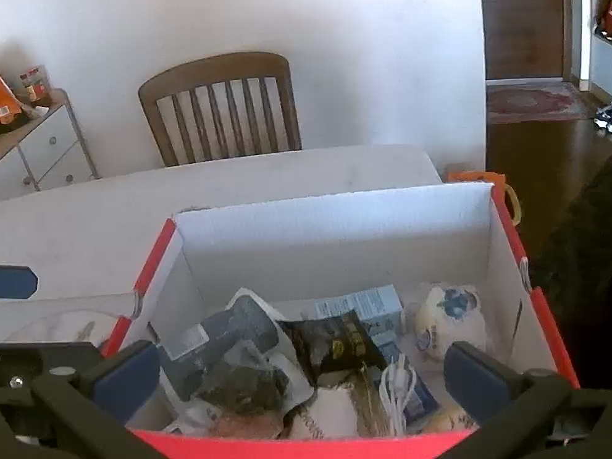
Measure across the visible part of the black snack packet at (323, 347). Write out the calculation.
True size ≈ 5.4 cm
Endpoints: (297, 355), (368, 334)
Size in the image = √((368 - 297)² + (355 - 334)²) = 74 px
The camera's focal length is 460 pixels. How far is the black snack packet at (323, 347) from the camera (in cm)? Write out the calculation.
Distance = focal length · true size / size in the image = 460 · 5.4 / 74 = 33.6 cm
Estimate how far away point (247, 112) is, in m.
1.30
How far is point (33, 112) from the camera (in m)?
1.17
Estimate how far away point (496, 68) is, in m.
2.68
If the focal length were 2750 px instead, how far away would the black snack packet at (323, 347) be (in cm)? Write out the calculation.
Distance = focal length · true size / size in the image = 2750 · 5.4 / 74 = 200.7 cm
